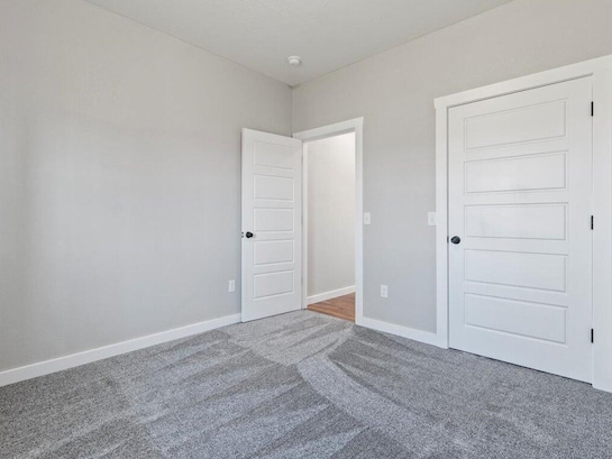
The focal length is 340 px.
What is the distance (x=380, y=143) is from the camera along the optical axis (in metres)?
3.45

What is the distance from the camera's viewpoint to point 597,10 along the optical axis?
2305 mm

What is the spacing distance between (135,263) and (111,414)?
130cm

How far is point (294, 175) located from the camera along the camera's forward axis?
4.12 metres

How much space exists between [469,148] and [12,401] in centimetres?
368

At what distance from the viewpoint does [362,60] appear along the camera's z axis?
358cm

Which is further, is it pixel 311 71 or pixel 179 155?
pixel 311 71

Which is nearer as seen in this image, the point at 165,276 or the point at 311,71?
the point at 165,276

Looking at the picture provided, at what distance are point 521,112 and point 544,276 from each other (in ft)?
4.05

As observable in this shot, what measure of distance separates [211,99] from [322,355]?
267 cm

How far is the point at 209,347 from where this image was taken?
9.64 ft

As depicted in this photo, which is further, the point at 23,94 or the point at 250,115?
the point at 250,115

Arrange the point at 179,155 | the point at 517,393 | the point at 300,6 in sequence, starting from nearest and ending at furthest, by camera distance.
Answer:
the point at 517,393, the point at 300,6, the point at 179,155

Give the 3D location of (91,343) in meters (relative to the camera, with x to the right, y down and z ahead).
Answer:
(-1.69, 0.90, 2.65)

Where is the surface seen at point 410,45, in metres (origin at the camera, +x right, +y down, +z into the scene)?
(0.97, -1.72, 3.22)

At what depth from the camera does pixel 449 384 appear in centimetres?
232

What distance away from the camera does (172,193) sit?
3.13m

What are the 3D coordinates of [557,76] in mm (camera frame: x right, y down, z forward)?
(1762, -1071, 2440)

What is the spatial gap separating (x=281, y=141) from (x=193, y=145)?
1072 mm

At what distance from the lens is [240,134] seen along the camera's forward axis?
3.69 meters

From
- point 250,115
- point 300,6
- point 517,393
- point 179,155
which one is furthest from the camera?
point 250,115

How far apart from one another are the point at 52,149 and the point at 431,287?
128 inches

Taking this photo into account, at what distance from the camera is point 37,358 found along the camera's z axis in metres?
2.39
